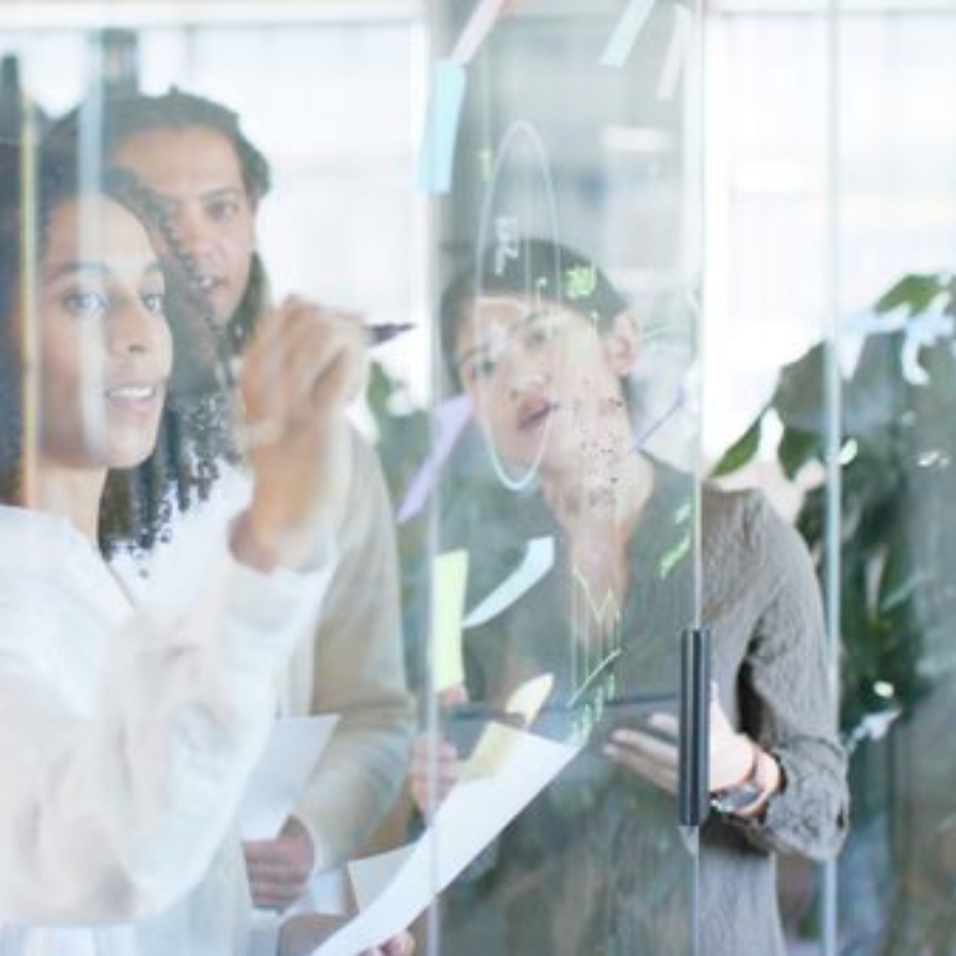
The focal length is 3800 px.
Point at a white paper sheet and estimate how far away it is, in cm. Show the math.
Location: (284, 773)
Endpoints: (247, 838), (321, 714)
Span in pixels = √((321 - 247)² + (838 - 714)²) = 144 px
Real span ≈ 14.1 cm
Distance = focal length · real span / span in pixels = 3800 · 14.1 / 144 = 372.1 cm
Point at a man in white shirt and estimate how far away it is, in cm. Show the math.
Location: (369, 561)
Endpoints: (176, 91), (363, 849)
Span in pixels = √((363 - 176)² + (849 - 91)²) = 781 px
Real span ≈ 77.0 cm
Distance = focal length · real span / span in pixels = 3800 · 77.0 / 781 = 374.6 cm
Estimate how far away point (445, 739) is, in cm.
402.8
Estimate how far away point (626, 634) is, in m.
4.70
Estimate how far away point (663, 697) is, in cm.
483.4
